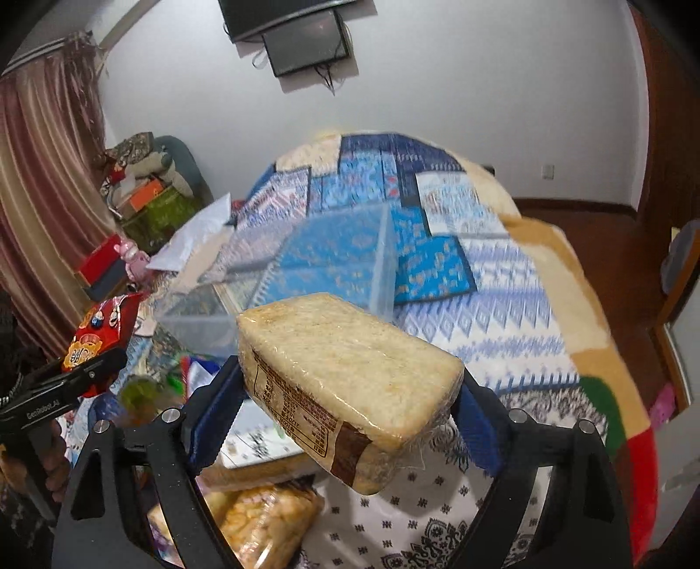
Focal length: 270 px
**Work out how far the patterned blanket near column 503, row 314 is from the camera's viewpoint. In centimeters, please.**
approximately 21.7 centimeters

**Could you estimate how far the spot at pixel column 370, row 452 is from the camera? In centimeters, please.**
approximately 6.5 centimeters

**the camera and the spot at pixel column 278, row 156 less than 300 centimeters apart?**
yes

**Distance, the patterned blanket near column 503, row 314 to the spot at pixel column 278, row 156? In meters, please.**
approximately 1.537 meters

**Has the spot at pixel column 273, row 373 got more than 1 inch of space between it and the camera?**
yes

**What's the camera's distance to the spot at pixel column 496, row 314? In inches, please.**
approximately 8.6 inches

